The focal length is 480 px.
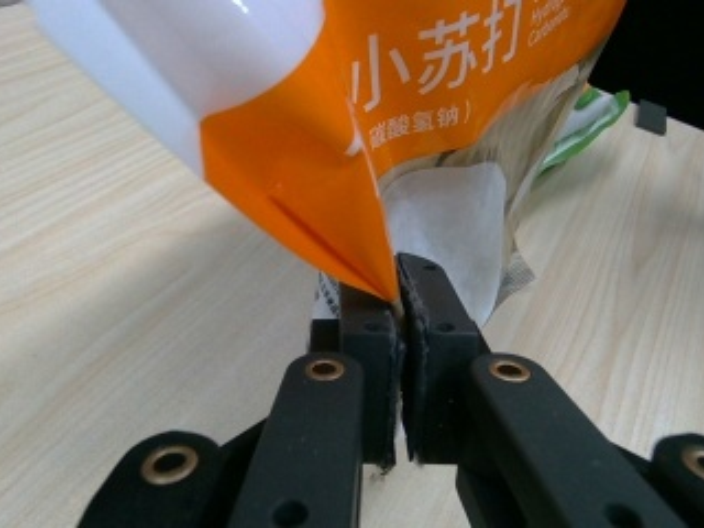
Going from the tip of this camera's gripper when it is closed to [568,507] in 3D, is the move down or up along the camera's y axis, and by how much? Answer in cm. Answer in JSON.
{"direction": "down", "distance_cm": 1.7}

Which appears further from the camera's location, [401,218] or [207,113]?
[401,218]

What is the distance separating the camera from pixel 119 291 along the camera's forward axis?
18.2 cm

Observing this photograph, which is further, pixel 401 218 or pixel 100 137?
pixel 100 137

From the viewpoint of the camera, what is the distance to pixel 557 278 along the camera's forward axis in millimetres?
225

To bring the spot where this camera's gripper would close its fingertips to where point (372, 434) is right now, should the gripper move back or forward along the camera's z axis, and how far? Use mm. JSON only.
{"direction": "back", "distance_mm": 32}

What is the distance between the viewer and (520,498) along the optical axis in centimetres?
5.7

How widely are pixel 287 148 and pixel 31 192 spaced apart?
7.69 inches

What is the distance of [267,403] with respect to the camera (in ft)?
0.53

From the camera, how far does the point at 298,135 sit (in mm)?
67

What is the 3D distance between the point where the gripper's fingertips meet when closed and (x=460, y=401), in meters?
0.04

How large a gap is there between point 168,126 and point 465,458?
2.66 inches

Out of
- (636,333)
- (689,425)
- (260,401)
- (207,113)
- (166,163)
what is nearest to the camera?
(207,113)

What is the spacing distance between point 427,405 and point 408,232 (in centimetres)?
4.9

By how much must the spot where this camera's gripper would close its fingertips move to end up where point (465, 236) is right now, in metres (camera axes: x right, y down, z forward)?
(0.022, -0.015, 0.014)

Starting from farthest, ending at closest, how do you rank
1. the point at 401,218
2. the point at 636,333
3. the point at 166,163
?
the point at 166,163
the point at 636,333
the point at 401,218

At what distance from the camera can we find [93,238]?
19.7cm

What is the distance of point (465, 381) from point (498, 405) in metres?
0.01

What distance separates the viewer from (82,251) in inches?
7.56

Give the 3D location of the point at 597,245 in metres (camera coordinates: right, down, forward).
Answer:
(0.126, -0.010, 0.247)

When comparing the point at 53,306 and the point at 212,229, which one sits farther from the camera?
the point at 212,229

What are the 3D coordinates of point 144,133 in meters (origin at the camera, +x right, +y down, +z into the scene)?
(-0.110, -0.069, 0.250)

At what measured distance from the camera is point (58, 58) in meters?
0.29

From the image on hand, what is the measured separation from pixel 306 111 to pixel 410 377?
0.05 m

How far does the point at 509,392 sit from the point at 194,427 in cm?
11.6

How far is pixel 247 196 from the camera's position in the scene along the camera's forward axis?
0.234 ft

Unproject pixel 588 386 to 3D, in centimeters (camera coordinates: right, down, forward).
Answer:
(9.2, 4.8, 18.7)
